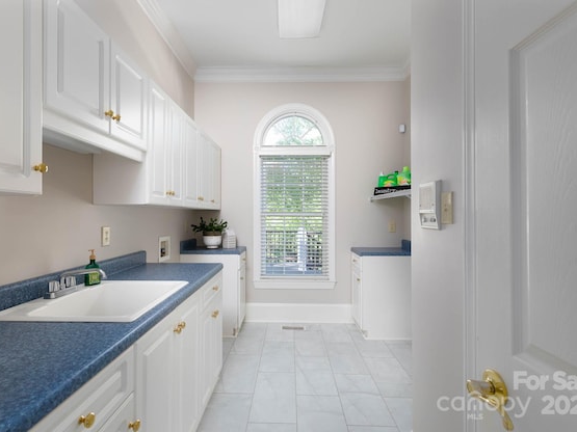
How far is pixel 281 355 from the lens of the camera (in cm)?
281

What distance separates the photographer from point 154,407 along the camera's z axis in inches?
47.4

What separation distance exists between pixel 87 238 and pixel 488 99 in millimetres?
1974

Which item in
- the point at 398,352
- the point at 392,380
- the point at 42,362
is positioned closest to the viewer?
the point at 42,362

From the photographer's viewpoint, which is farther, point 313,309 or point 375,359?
point 313,309

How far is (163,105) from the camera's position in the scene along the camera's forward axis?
6.97 feet

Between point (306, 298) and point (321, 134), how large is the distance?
194 centimetres

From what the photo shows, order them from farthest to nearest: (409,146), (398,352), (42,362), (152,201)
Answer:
1. (409,146)
2. (398,352)
3. (152,201)
4. (42,362)

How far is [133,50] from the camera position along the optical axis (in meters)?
2.31

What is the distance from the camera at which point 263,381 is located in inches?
93.1

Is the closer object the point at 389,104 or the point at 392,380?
the point at 392,380

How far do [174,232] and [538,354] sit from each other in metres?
3.02

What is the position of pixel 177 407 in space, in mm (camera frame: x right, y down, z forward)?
(-503, 868, 1463)

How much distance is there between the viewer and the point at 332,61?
3.56 metres

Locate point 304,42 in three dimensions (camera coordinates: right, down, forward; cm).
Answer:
(15, -171, 317)

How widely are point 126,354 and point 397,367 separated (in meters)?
2.29

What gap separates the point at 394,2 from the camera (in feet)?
8.59

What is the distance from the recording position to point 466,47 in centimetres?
91

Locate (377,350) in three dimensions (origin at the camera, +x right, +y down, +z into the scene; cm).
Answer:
(82, 123, 295)

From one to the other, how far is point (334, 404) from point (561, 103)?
2123 millimetres

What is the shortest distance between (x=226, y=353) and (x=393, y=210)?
2.35 meters

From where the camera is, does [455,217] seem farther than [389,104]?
No

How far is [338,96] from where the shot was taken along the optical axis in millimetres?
3774
